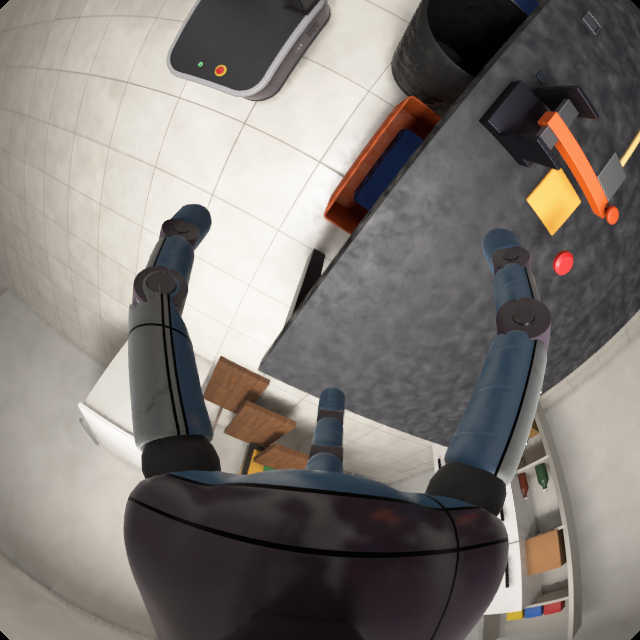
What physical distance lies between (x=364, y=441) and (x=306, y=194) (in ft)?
7.905

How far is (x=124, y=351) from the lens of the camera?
1633 mm

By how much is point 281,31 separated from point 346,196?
77.9cm

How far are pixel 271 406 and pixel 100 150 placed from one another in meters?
2.419

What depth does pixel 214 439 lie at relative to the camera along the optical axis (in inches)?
104.39

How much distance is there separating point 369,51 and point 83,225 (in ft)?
6.781

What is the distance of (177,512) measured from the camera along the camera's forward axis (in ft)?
0.098

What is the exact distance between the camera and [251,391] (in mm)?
2139

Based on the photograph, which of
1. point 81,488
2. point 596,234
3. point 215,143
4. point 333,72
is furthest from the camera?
point 81,488

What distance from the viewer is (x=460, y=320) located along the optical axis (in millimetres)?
609

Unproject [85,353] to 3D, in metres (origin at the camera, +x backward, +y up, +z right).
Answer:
(-2.365, -0.406, -2.839)

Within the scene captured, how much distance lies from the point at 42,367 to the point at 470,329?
385.6 cm

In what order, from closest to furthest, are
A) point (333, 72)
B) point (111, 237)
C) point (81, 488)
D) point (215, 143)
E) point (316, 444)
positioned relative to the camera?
point (316, 444) → point (333, 72) → point (215, 143) → point (111, 237) → point (81, 488)

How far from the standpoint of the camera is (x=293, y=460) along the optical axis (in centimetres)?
200.6

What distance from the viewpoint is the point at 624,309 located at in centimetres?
47.5

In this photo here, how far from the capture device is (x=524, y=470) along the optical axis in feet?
5.050

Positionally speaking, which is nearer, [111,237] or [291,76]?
[291,76]

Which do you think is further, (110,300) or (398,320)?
(110,300)

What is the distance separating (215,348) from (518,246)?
2054 millimetres

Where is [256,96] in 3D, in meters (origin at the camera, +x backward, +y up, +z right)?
(-0.744, 0.839, -0.238)

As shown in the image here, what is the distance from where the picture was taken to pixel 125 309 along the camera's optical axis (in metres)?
1.804

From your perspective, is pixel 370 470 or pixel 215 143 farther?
pixel 370 470

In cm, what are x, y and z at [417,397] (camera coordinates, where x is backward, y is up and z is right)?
(-82.2, -25.5, 32.1)
